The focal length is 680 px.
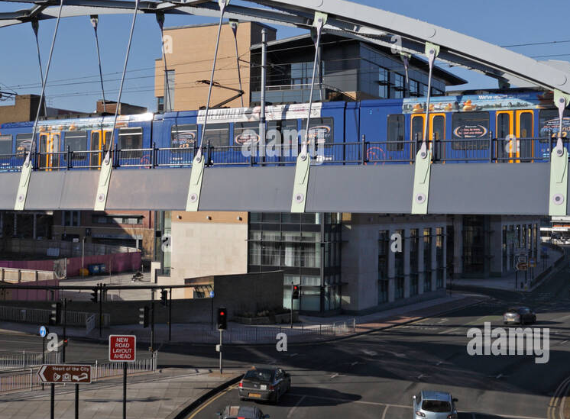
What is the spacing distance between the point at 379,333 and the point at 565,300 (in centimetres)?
2856

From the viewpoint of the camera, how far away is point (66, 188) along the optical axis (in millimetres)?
26694

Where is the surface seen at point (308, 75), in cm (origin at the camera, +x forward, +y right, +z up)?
(5909, 202, 1164)

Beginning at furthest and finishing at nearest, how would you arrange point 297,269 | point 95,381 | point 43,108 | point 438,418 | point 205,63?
point 205,63 > point 297,269 > point 43,108 > point 95,381 > point 438,418

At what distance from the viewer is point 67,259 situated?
6896 cm

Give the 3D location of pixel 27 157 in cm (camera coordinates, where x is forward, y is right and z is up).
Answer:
(2799, -1055, 214)

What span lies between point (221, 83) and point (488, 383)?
128 ft

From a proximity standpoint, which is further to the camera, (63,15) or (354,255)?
(354,255)

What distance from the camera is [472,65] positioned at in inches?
934

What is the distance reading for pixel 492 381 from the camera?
3088 cm

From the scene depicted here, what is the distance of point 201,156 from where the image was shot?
23775 millimetres

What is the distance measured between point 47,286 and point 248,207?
2820 cm

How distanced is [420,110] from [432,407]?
11.0 metres

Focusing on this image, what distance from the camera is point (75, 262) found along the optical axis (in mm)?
68721

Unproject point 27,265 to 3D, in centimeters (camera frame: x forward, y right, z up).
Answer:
(6747, -2533, -552)

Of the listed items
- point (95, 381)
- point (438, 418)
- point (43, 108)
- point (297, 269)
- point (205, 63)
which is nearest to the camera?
point (438, 418)

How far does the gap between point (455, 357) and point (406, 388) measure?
8028 mm

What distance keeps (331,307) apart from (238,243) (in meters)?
8.39

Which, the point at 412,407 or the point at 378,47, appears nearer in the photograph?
the point at 412,407

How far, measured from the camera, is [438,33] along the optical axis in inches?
855

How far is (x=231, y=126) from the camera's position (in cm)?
3204

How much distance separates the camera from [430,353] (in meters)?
37.0

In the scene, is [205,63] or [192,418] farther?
[205,63]
